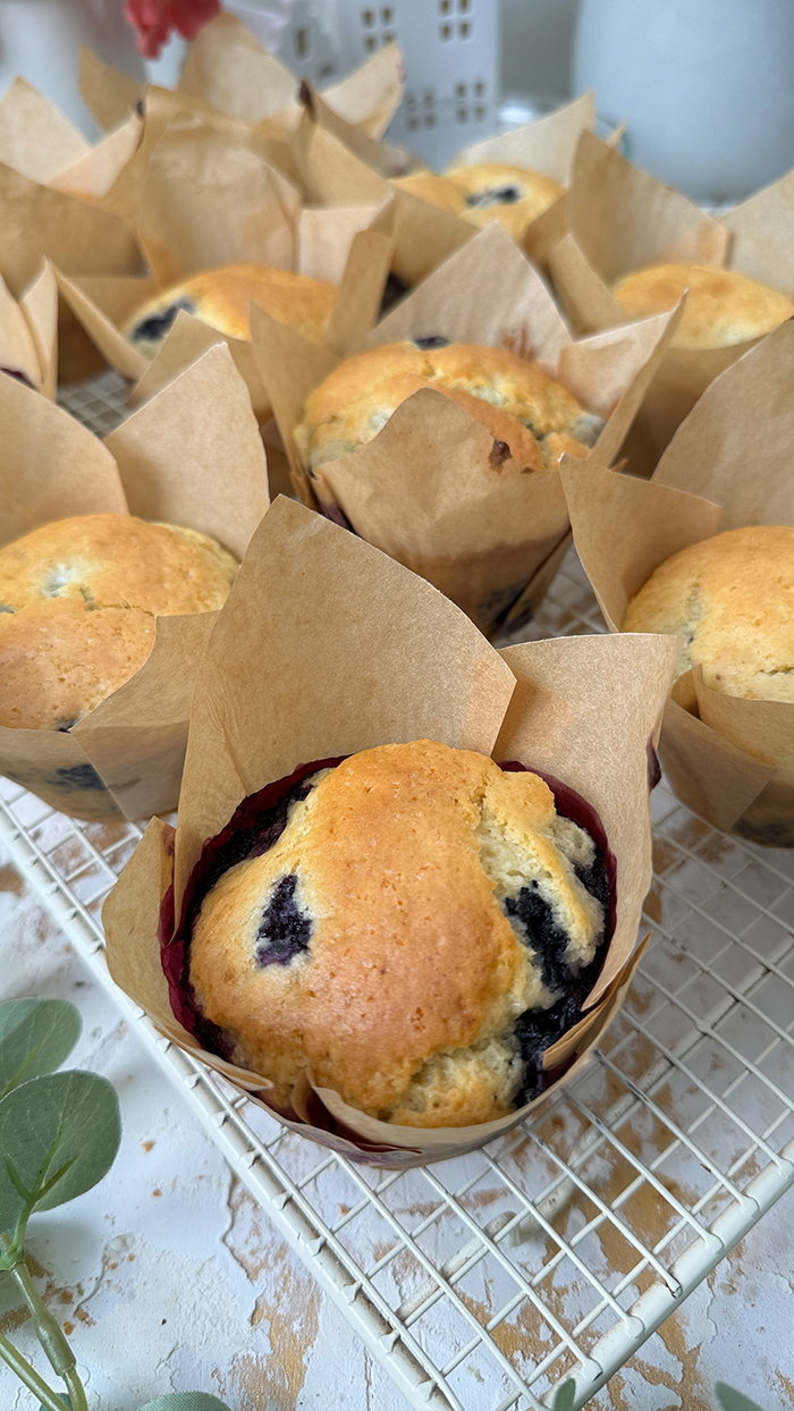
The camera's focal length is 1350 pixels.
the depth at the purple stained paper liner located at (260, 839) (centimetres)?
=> 21.4 centimetres.
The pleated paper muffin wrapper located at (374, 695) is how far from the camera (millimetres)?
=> 224 millimetres.
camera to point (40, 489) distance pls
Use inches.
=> 10.5 inches.
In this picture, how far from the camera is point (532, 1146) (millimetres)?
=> 212 millimetres.
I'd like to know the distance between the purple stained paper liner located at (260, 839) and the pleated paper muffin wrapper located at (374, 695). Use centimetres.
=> 3.1 centimetres.
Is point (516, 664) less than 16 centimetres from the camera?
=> Nope.
